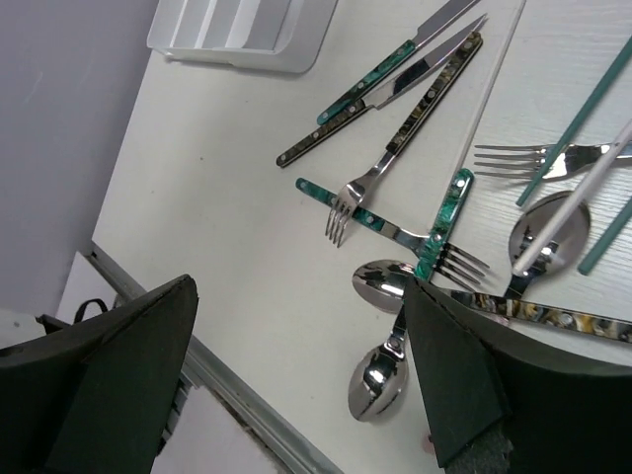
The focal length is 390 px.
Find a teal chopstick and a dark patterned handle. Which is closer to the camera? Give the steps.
Teal chopstick: pixel (574, 125), depth ≈ 25.8 cm
Dark patterned handle: pixel (464, 54), depth ≈ 31.1 cm
Compare the depths: 25.8 < 31.1
Closer to the camera: teal chopstick
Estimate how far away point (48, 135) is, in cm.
62.9
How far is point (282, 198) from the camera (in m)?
0.42
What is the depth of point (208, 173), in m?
0.51
